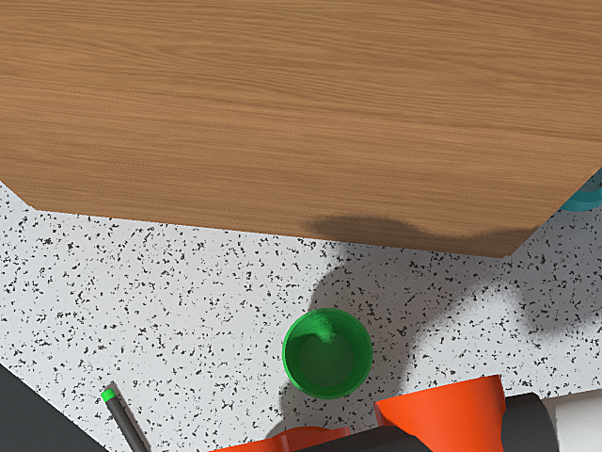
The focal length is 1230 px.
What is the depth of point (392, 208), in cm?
107.6
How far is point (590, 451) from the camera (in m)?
0.90
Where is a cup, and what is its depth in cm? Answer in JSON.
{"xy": [327, 353], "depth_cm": 124.6}
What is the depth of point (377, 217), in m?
1.12
